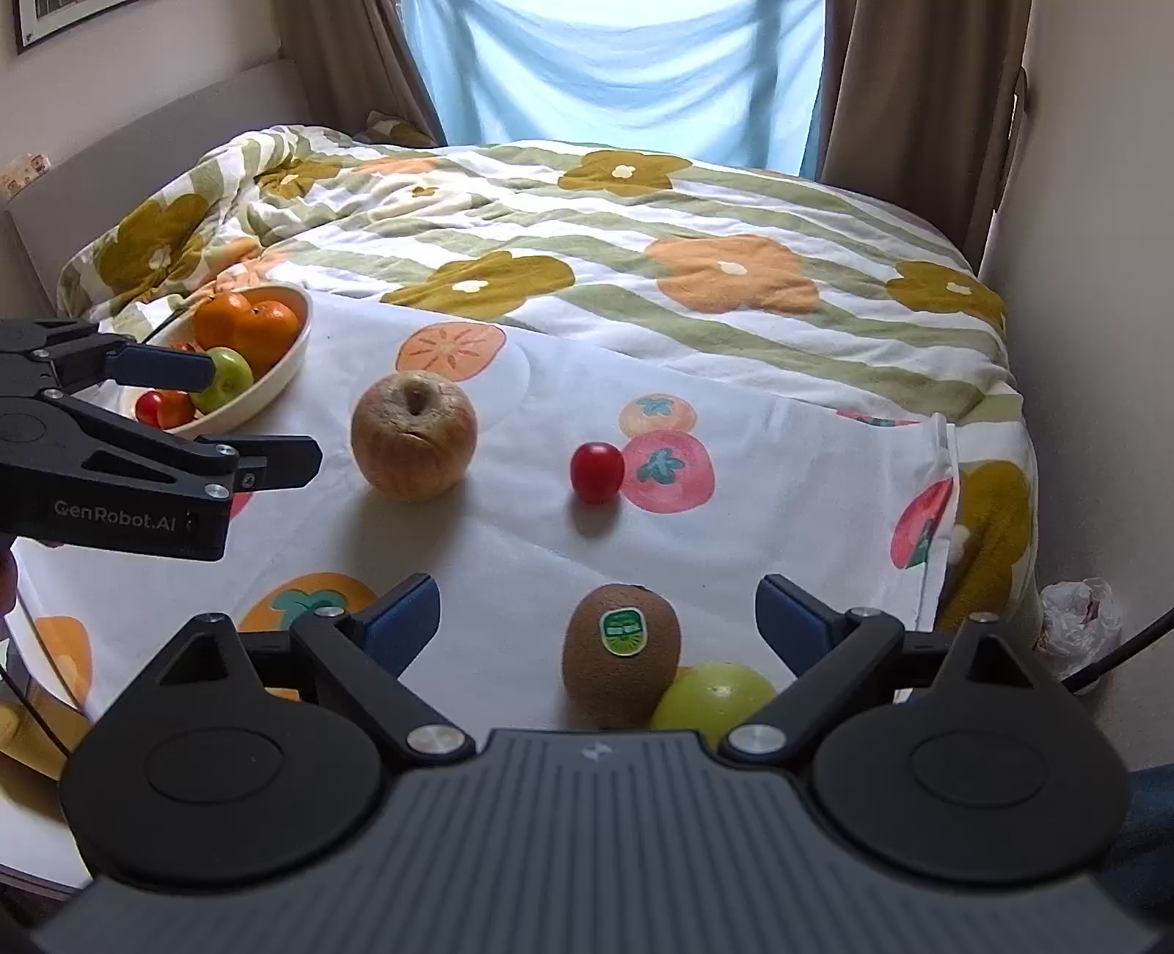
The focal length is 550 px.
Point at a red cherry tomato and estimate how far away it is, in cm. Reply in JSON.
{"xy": [596, 465], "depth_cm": 29.3}
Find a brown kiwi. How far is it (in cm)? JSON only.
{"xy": [621, 650], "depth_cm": 20.7}
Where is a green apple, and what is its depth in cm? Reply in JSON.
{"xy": [234, 376], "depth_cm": 32.9}
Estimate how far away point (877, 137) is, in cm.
104.5
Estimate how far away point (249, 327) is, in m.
0.36
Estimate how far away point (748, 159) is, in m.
1.37
